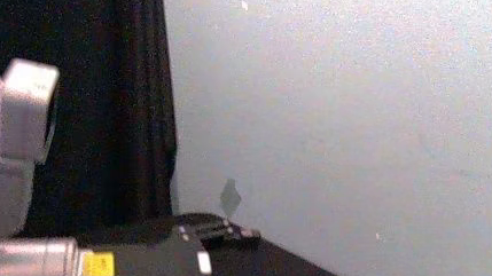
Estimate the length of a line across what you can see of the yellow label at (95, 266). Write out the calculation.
True size ≈ 2.1 cm
Opposite edges: (83, 266), (114, 266)
Apparent size = 114 - 83 = 31 px
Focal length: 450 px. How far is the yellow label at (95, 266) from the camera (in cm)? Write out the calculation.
Distance = focal length × true size / apparent size = 450 × 2.1 / 31 = 30.5 cm
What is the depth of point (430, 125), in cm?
48.6
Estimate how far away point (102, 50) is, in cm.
89.5
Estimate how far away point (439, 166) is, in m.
0.487
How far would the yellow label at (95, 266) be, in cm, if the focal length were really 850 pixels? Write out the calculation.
Distance = focal length × true size / apparent size = 850 × 2.1 / 31 = 57.6 cm
